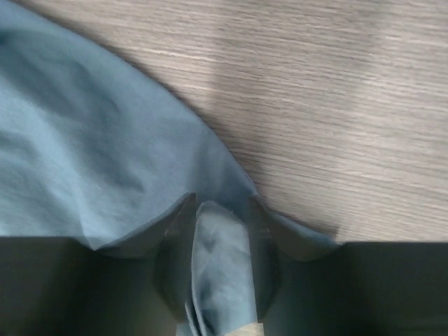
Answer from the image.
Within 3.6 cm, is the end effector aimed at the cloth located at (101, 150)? no
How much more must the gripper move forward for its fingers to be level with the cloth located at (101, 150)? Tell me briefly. The cloth located at (101, 150) is 3.6 cm ahead.
